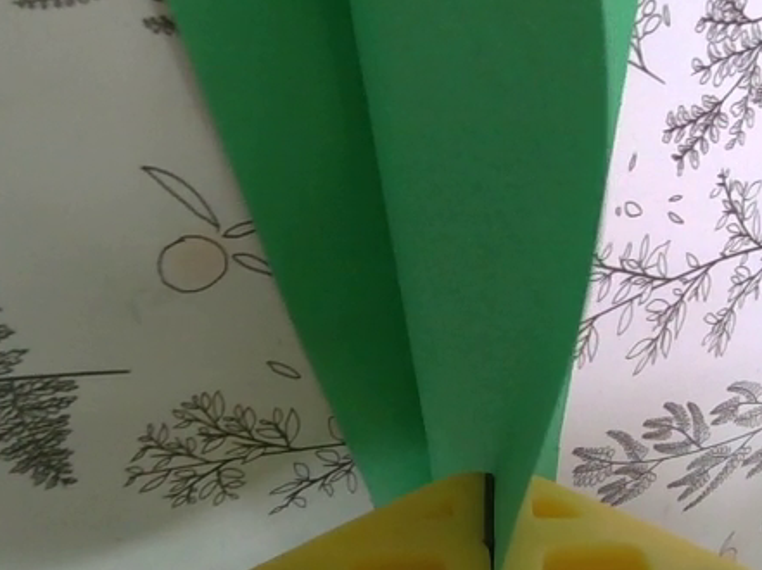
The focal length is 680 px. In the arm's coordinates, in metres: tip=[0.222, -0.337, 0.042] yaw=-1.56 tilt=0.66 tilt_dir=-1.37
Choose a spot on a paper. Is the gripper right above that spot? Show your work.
Paper: pixel (458, 156)
Spot straight below the gripper: (411, 435)
Offset right in the picture ≈ -0.004 m
Offset up in the picture ≈ 0.050 m
Picture right, in the arm's axes = (cos(yaw), sin(yaw)) = (cos(-1.56), sin(-1.56)) = (0.011, -1.000)
Picture up, in the arm's axes = (-sin(yaw), cos(yaw)) = (1.000, 0.011)
Move = offset right × picture right + offset up × picture up = -0.004 × (0.011, -1.000) + 0.050 × (1.000, 0.011) = (0.050, 0.005) m
Target = tip + move = (0.222, -0.337) + (0.050, 0.005) = (0.272, -0.332) m
Distance to move = √(0.050² + 0.005²) = 0.050 m
Lined up (within 0.02 m)? 0.050 ≥ 0.02, so no
